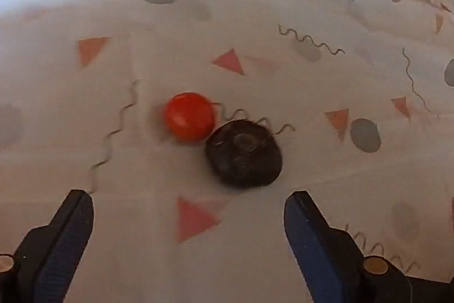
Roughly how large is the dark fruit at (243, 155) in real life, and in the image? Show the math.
Real size ~ 4.0 cm
Edge pixels: (227, 123), (259, 186)
Size in pixels = sqrt((259 - 227)**2 + (186 - 123)**2) = 71 px
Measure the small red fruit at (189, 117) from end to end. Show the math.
Real size ~ 2.9 cm
Edge pixels: (164, 117), (215, 117)
Size in pixels = 215 - 164 = 51 px
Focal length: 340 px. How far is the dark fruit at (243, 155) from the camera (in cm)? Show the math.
Distance = focal length * real size / size in pixels = 340 * 4.0 / 71 = 19.2 cm
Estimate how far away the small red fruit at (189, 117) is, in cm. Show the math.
Distance = focal length * real size / size in pixels = 340 * 2.9 / 51 = 19.3 cm
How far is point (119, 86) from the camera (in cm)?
21.8
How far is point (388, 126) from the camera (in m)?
0.25
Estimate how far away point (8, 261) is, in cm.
6.4
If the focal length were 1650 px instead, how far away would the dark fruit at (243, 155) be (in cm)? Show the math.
Distance = focal length * real size / size in pixels = 1650 * 4.0 / 71 = 93.0 cm
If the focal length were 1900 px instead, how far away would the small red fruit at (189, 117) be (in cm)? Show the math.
Distance = focal length * real size / size in pixels = 1900 * 2.9 / 51 = 108.0 cm
